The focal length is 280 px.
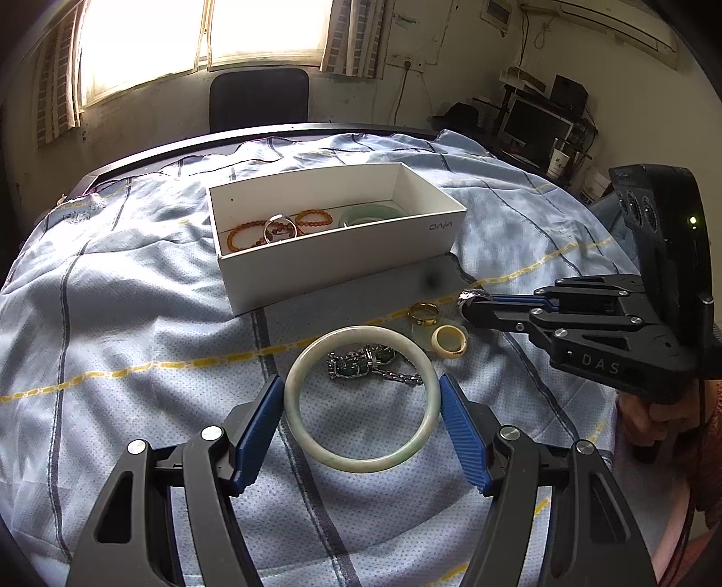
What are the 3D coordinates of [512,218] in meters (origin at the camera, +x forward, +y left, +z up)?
(0.299, -0.188, 0.112)

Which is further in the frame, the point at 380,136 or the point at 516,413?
the point at 380,136

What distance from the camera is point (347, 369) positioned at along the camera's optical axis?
0.488 ft

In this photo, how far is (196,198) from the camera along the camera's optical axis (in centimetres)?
23.7

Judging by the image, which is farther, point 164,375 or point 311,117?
point 311,117

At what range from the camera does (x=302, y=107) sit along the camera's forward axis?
0.95 meters

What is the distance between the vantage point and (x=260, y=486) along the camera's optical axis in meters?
0.10

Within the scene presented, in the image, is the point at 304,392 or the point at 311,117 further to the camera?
the point at 311,117

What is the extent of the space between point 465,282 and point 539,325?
0.300 ft

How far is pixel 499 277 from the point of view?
22.8cm

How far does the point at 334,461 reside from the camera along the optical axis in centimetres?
9.7

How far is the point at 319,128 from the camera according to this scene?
1.543ft

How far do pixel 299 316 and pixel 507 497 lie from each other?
143mm

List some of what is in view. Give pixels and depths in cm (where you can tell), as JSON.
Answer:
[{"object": "black chair", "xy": [259, 99], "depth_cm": 84.8}, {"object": "silver ring", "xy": [280, 228]}, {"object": "blue checked cloth", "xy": [135, 316], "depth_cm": 14.0}, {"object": "pale jade bangle", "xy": [361, 332]}]

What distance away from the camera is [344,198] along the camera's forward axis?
0.823ft

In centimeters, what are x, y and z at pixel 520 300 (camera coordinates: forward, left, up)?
(15.5, -9.9, 0.5)

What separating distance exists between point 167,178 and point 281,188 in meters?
0.19

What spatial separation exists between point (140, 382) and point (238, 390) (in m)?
0.06
